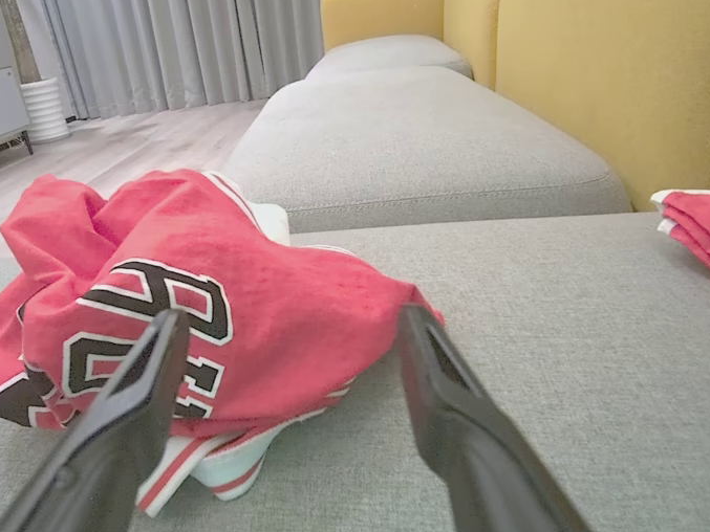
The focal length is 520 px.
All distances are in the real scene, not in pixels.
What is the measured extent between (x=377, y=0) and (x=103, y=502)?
113.51 inches

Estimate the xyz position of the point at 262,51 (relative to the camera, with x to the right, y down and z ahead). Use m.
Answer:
(-0.627, -1.452, 3.484)

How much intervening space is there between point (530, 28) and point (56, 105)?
2.894 metres

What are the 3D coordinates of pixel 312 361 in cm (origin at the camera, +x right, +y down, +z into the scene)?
(-1.8, 3.9, 20.9)

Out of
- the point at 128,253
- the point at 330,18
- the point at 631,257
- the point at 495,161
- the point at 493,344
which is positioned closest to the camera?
the point at 128,253

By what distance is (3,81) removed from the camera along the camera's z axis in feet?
8.310

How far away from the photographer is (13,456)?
0.725 feet

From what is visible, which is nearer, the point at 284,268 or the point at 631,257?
the point at 284,268

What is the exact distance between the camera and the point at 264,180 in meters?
0.682

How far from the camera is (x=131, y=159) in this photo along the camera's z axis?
7.868ft

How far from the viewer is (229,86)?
3584mm

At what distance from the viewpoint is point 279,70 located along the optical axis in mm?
3537

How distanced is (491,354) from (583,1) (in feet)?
2.606

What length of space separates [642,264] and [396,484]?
0.787ft

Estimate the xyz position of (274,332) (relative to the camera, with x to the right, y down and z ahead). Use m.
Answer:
(-0.032, 0.026, 0.199)

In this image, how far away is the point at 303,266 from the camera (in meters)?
0.227

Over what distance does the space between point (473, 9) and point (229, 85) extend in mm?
2257

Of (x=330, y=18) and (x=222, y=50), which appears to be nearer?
(x=330, y=18)

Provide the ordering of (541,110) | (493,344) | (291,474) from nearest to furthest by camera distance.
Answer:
(291,474) → (493,344) → (541,110)

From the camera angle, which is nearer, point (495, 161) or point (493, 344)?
point (493, 344)

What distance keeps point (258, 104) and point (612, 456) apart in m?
3.513

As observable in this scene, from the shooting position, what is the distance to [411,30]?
261.7 centimetres

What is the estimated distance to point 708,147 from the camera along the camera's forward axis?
571mm
